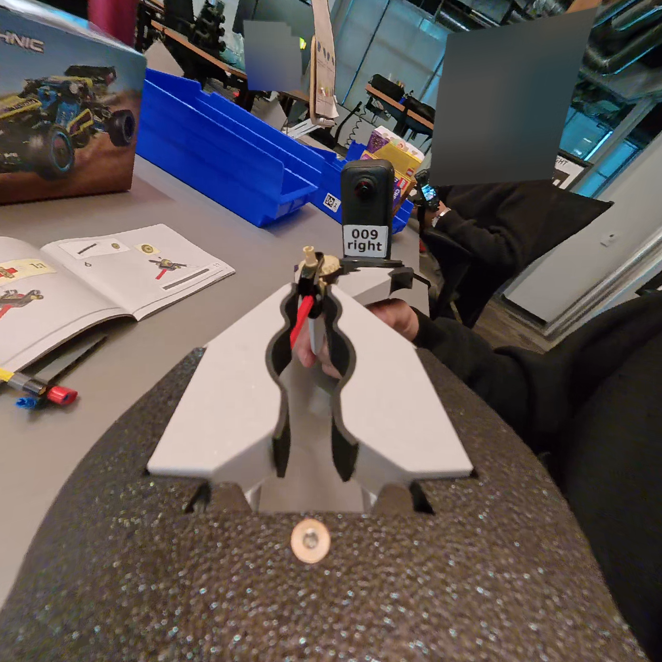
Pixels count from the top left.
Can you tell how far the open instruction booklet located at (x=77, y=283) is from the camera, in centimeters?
22.3

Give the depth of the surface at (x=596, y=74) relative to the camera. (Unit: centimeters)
386.9

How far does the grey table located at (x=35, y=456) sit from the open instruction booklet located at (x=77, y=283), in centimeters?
12.6

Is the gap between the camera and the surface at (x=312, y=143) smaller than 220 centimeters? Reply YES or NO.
YES.

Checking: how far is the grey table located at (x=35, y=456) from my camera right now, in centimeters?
15.5

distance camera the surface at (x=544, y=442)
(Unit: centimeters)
34.8

